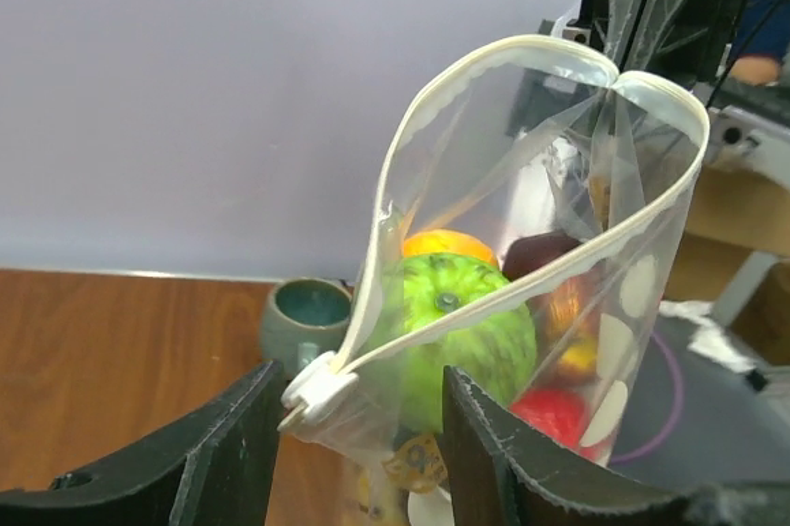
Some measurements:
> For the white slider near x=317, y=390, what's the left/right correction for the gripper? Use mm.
11 to the left
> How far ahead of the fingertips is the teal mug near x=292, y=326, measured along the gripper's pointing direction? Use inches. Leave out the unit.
9.5
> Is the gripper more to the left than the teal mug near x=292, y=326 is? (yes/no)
No
